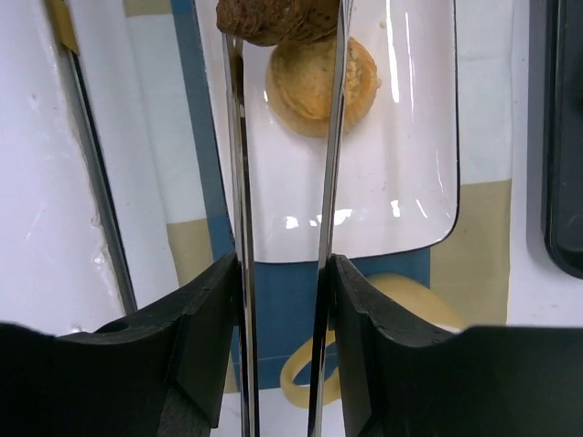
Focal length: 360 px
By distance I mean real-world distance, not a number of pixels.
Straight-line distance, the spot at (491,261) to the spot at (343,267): 19.2 centimeters.
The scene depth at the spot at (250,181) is 24.2 centimeters.
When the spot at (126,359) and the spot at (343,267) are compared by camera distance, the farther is the spot at (343,267).
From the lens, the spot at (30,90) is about 25.0 centimeters away.
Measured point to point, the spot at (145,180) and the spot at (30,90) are 9.7 centimeters apart.
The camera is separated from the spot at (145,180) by 26.3 centimeters.
